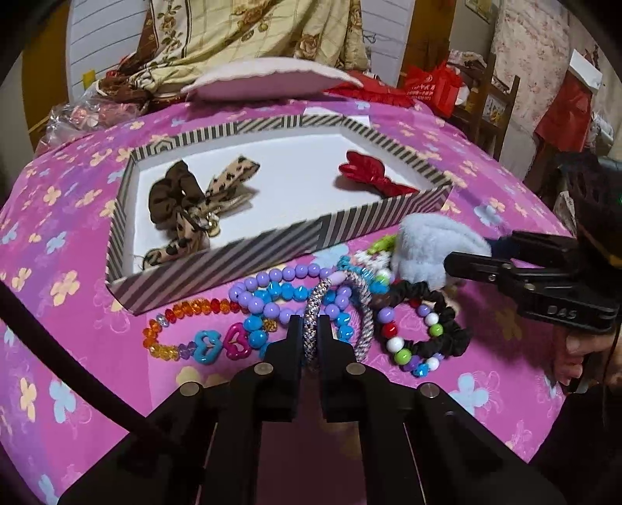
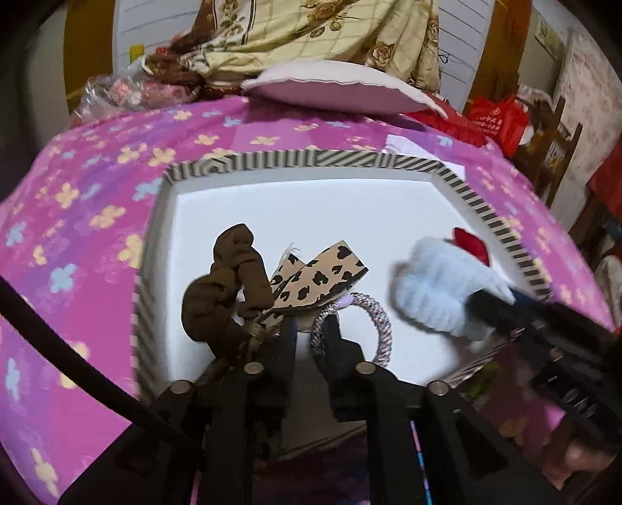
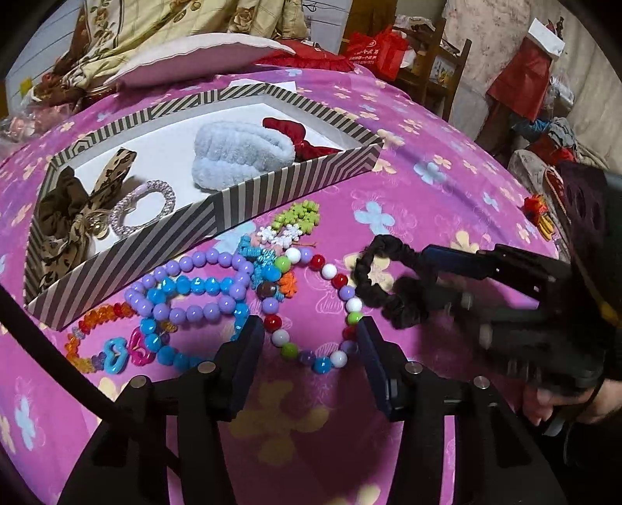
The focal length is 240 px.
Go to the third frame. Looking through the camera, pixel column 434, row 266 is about 16.3 cm away.
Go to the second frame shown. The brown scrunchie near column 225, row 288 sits 10.9 cm from the camera.
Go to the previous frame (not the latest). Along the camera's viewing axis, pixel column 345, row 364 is 8.2 cm out.
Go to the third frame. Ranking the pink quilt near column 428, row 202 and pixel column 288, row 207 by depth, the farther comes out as the pink quilt near column 428, row 202.
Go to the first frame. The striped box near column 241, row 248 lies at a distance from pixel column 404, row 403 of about 11.7 cm.
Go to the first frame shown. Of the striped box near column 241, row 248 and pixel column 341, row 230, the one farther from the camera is pixel column 341, row 230.
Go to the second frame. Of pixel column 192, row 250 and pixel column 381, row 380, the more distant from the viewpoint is pixel column 192, row 250.
